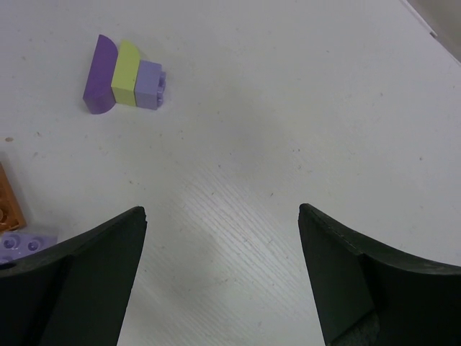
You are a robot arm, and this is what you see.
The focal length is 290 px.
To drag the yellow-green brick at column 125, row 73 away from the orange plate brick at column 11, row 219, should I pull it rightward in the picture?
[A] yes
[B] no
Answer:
[A] yes
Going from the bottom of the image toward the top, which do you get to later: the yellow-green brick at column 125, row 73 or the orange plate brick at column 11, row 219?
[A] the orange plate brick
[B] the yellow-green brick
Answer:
[B] the yellow-green brick
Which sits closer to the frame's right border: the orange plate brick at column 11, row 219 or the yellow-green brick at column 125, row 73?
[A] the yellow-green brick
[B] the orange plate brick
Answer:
[A] the yellow-green brick
